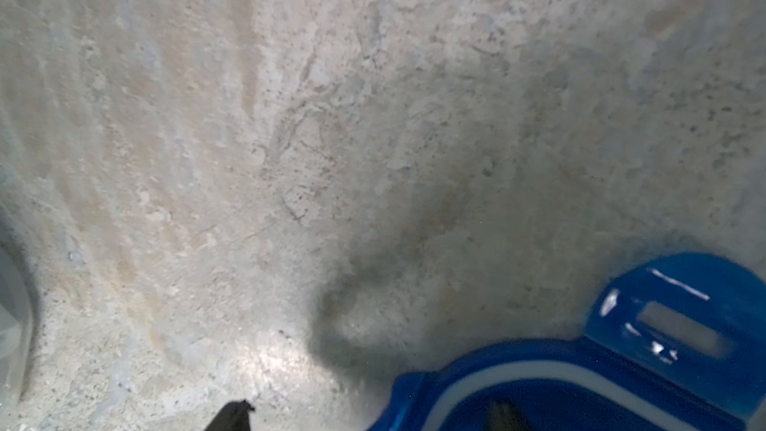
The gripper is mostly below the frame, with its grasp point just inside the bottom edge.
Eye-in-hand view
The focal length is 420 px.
Along its own axes, the gripper should go toward the container at (639,397) by 6 centimetres right and 1 centimetre up.
